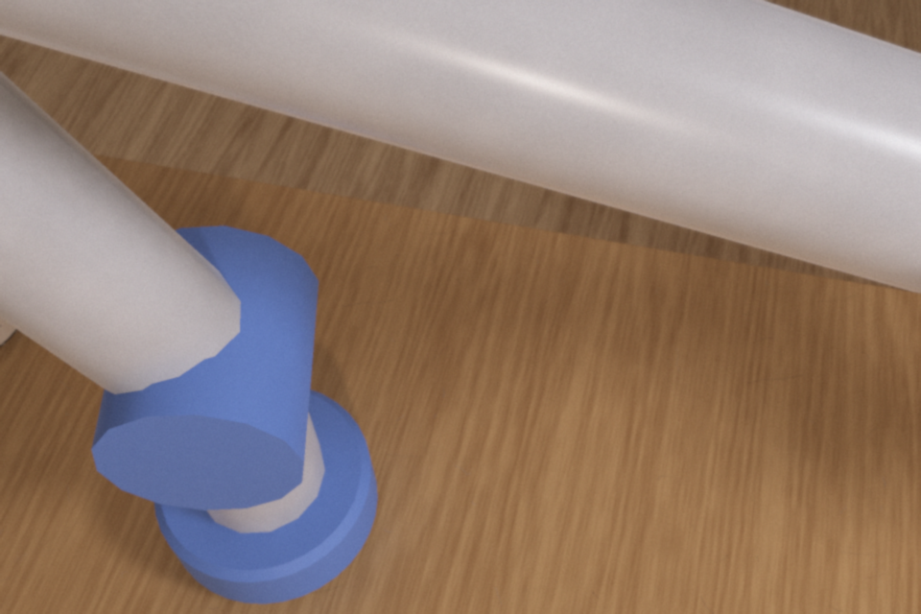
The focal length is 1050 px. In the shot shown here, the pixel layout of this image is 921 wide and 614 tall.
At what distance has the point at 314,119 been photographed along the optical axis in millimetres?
247

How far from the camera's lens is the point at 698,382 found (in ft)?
1.774

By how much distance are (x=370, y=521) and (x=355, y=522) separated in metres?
0.024

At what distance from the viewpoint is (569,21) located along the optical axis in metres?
0.228

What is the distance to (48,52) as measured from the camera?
6.660 ft

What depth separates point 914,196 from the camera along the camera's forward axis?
25.0 cm

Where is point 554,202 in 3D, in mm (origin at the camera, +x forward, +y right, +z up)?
(1743, 158, 174)

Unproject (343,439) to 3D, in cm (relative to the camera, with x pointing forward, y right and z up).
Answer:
(49.2, -5.5, -6.3)

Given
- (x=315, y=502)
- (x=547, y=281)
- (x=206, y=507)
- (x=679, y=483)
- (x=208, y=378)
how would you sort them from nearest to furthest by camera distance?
(x=208, y=378) < (x=206, y=507) < (x=315, y=502) < (x=679, y=483) < (x=547, y=281)

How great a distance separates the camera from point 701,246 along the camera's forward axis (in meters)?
1.675

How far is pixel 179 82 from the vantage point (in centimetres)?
24.3

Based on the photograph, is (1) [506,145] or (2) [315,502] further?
(2) [315,502]

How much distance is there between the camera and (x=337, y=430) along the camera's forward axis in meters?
0.495

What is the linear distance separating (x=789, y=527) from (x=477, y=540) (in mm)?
147

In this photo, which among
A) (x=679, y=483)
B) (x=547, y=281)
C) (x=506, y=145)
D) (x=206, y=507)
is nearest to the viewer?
(x=506, y=145)

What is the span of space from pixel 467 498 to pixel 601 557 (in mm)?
70

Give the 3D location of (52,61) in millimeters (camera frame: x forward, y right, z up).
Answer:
(2013, -786, 472)

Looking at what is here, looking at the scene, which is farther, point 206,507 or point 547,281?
point 547,281

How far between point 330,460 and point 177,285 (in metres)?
0.158

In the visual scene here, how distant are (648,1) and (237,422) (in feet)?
0.670

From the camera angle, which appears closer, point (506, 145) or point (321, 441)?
point (506, 145)

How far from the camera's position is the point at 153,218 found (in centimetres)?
35.6

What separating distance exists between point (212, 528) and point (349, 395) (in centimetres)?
10.8
